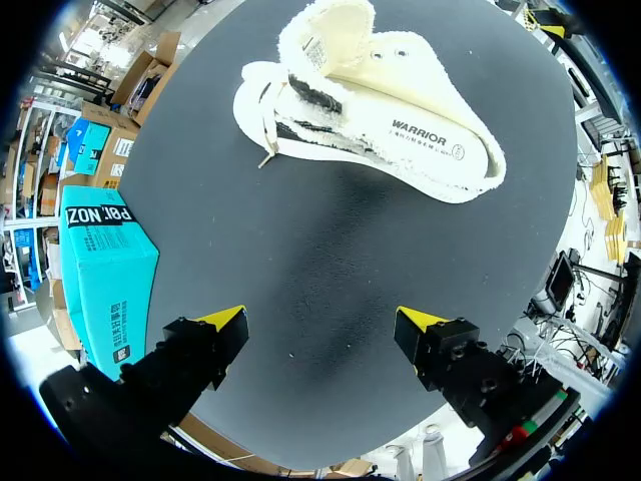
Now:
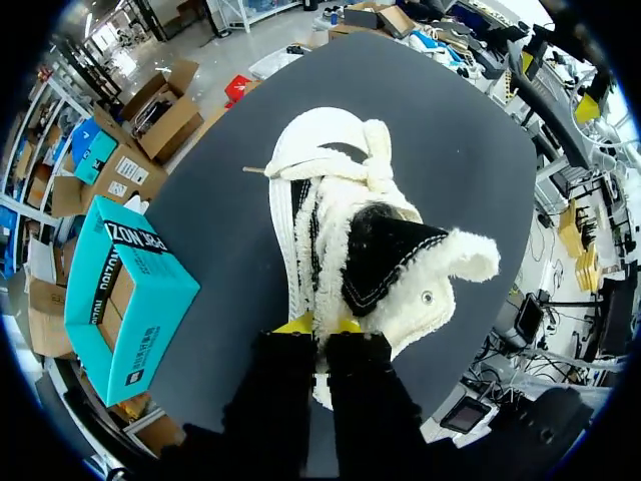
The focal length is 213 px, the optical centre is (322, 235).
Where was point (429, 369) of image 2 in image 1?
hidden
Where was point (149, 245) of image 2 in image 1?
[109, 218]
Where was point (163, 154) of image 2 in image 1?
hidden
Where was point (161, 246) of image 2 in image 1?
[125, 216]
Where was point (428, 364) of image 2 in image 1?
hidden
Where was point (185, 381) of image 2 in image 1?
hidden
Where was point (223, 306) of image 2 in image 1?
[179, 271]
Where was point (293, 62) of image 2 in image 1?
out of view
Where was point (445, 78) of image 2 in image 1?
out of view
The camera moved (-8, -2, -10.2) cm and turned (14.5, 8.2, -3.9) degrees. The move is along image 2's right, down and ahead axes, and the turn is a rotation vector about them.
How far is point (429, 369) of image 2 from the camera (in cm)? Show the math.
Same point in image 1: hidden, so can't triangulate
Depth: about 26.7 cm
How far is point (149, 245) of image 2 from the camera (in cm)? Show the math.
Same point in image 1: (109, 218)
Lens distortion: too large to triangulate
Depth: about 26.0 cm
